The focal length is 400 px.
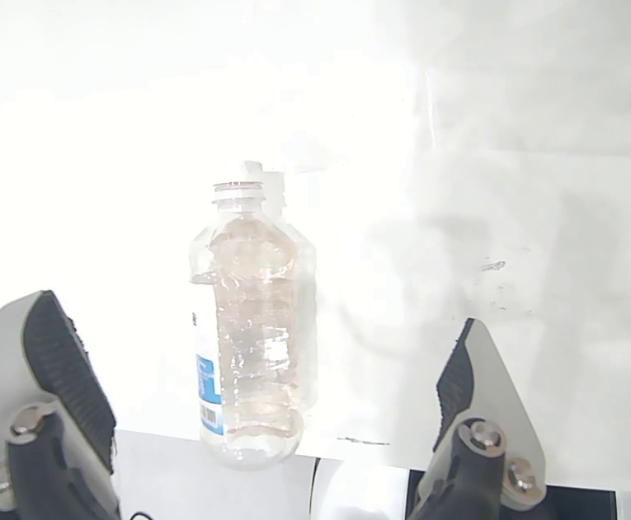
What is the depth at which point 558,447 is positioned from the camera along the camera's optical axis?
26.5cm

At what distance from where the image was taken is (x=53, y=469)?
2.67 inches

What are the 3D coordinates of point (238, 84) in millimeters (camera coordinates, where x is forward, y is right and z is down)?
(254, -48, -110)

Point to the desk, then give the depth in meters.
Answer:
[83,72], 0.261 meters

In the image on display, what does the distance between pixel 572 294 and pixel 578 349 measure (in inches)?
1.43

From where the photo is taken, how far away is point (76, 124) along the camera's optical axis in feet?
0.87

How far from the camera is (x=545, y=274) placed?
0.830 feet

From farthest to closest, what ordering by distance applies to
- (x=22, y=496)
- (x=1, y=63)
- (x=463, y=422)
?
(x=1, y=63) → (x=463, y=422) → (x=22, y=496)

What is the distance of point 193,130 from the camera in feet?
0.85

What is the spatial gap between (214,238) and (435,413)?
18.8 centimetres

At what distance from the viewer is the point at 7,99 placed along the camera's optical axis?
268 millimetres

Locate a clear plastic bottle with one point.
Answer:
(252, 275)

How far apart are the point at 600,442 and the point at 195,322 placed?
275 mm

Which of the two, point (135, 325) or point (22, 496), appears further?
point (135, 325)

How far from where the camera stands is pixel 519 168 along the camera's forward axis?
0.25 metres

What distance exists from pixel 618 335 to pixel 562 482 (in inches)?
4.22

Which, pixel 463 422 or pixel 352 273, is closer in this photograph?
pixel 463 422

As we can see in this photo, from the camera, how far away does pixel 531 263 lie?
0.25m

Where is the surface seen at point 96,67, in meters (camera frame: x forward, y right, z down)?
(0.259, -0.147, -0.131)
